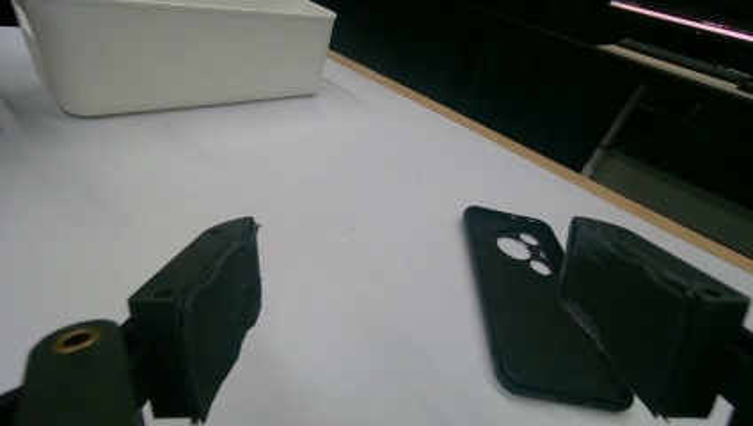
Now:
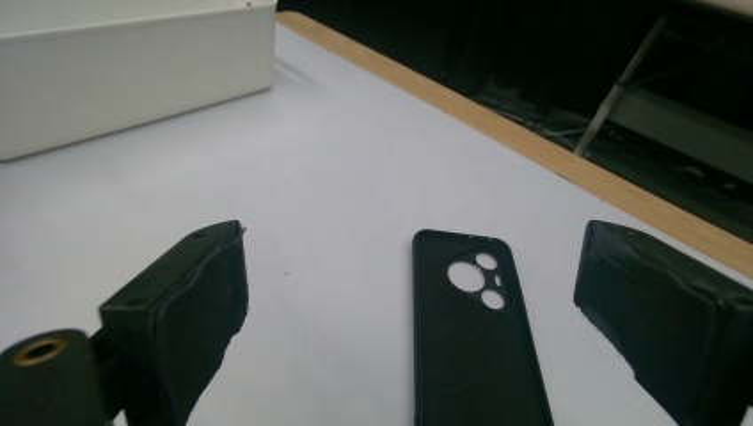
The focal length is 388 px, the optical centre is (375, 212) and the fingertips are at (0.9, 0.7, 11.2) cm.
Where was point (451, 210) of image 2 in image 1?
[490, 199]
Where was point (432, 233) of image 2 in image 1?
[479, 210]
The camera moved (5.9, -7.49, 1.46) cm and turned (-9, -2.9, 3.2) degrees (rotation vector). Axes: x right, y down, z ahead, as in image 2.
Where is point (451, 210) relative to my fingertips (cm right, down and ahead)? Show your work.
Match in image 1: (490, 199)
Lens distortion: small
Without the rotation = (490, 199) rotated by (9, 2.9, -3.2) degrees = (512, 129)
Shift in y = 129 - 210 = -81 px
Pixels from centre = 129 - 212 = -83 px
Depth = (focal length * move down - pixels from centre * move ahead) / shift = (388 * (-7.49) - (-83) * 1.46) / (-81) = (-2906.12 - (-121.18)) / (-81) = -2784.94 / (-81) = 34.4 cm
Right of the camera = (x - centre x) * depth / focal length = (451 - 375) * 34.4 / 388 = 6.7 cm
Down from the camera = (y - centre y) * depth / focal length = (210 - 212) * 34.4 / 388 = -0.2 cm
Offset = (right, down, depth) - fingertips = (6.7, -0.2, 34.4) - (0.9, 0.7, 11.2) = (5.8, -0.9, 23.2) cm
Between the fingers? no
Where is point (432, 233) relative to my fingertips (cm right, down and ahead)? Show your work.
Match in image 1: (479, 210)
Lens distortion: small
Without the rotation = (479, 210) rotated by (9, 2.9, -3.2) degrees = (500, 141)
Shift in y = 141 - 233 = -92 px
Pixels from centre = 141 - 212 = -71 px
Depth = (focal length * move down - pixels from centre * move ahead) / shift = (388 * (-7.49) - (-71) * 1.46) / (-92) = (-2906.12 - (-103.66)) / (-92) = -2802.46 / (-92) = 30.5 cm
Right of the camera = (x - centre x) * depth / focal length = (432 - 375) * 30.5 / 388 = 4.5 cm
Down from the camera = (y - centre y) * depth / focal length = (233 - 212) * 30.5 / 388 = 1.7 cm
Offset = (right, down, depth) - fingertips = (4.5, 1.7, 30.5) - (0.9, 0.7, 11.2) = (3.6, 1.0, 19.3) cm
Between the fingers? no
